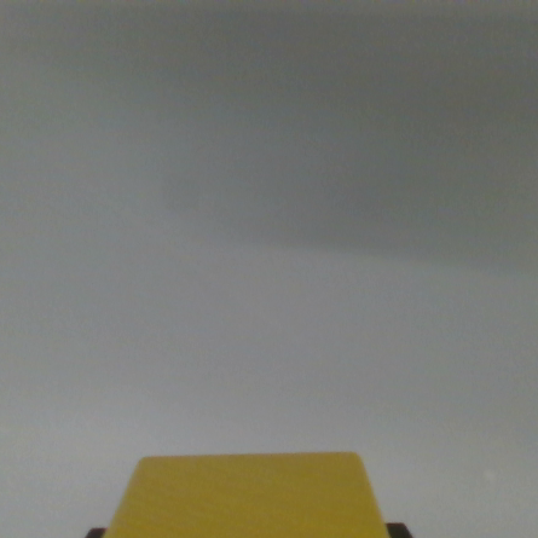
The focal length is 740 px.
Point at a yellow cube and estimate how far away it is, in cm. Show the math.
Position in the image: (287, 516)
Edge pixels: (114, 516), (380, 516)
Size in pixels = 380 - 114 = 266 px
True size ≈ 4.3 cm
Distance = focal length × true size / size in pixels = 740 × 4.3 / 266 = 12.0 cm
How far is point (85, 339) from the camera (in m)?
0.289
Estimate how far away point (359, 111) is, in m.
0.275
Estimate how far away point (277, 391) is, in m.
0.291
